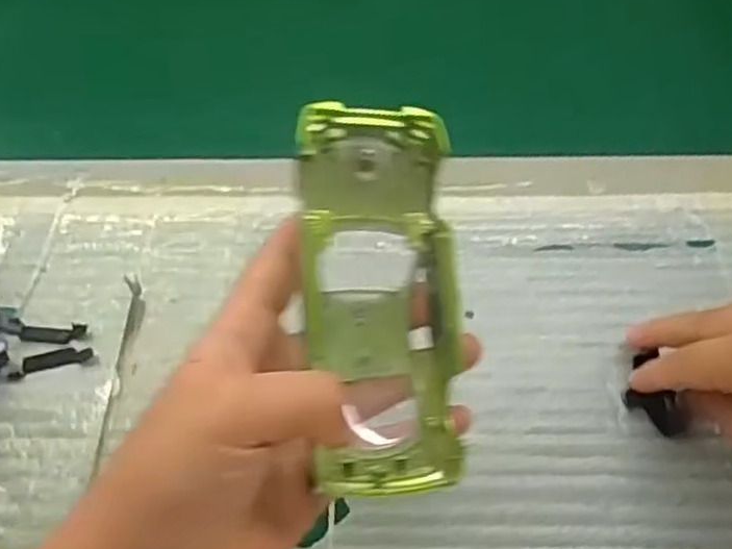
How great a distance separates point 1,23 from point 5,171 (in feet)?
1.403

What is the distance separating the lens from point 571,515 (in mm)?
329

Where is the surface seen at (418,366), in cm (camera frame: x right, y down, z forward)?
(1.9, 3.4, 27.7)

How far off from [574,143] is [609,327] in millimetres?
510

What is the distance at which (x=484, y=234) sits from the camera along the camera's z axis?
40.8cm

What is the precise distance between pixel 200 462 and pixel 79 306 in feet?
0.646

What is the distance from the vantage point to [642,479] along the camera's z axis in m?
0.337

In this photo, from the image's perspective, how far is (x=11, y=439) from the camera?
348 mm

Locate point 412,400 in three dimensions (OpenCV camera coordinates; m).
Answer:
(0.017, 0.047, 0.274)

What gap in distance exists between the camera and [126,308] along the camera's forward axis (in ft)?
1.261

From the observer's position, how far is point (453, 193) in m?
0.422

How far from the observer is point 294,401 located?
0.743ft

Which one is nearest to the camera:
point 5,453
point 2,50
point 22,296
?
point 5,453

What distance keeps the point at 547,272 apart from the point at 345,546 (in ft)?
0.563

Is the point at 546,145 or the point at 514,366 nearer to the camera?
the point at 514,366

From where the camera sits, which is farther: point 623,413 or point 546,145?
point 546,145

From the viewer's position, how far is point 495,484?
1.104 ft

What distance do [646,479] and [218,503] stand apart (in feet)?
0.683

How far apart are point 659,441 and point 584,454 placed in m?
0.036

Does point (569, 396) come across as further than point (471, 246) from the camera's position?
No

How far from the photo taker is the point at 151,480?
21.5 cm

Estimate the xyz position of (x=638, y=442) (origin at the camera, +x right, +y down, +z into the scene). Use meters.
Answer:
(0.127, 0.079, 0.348)

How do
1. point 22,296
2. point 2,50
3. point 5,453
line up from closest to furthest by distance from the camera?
1. point 5,453
2. point 22,296
3. point 2,50
